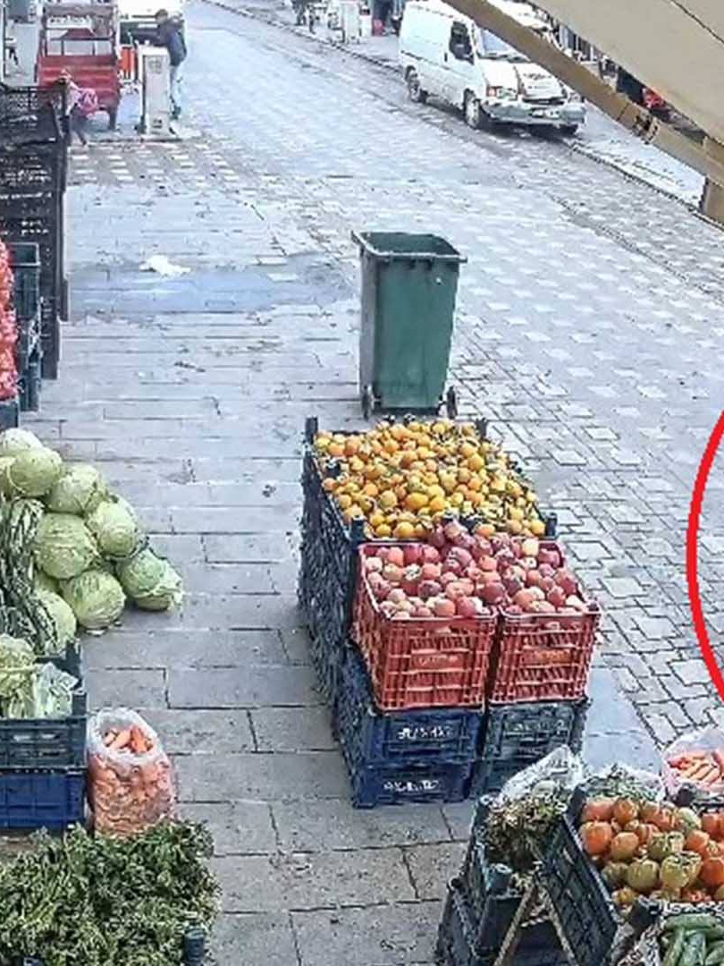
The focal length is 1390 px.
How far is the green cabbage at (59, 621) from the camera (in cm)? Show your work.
Opposite edges: (39, 587), (60, 655)
True size ~ 36.5 cm
Size in the image = sqrt((60 - 39)**2 + (655 - 587)**2) = 71 px
Distance = focal length * true size / size in the image = 1390 * 36.5 / 71 = 714.6 cm
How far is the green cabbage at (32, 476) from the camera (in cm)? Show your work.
Opposite edges: (7, 471), (63, 471)
True size ~ 32.6 cm
Size in the image = 63 - 7 = 56 px
Distance = focal length * true size / size in the image = 1390 * 32.6 / 56 = 809.2 cm
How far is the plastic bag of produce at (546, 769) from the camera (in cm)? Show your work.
Opposite edges: (500, 800), (574, 753)
True size ~ 34.5 cm
Size in the image = sqrt((574 - 500)**2 + (800 - 753)**2) = 88 px
Distance = focal length * true size / size in the image = 1390 * 34.5 / 88 = 544.9 cm
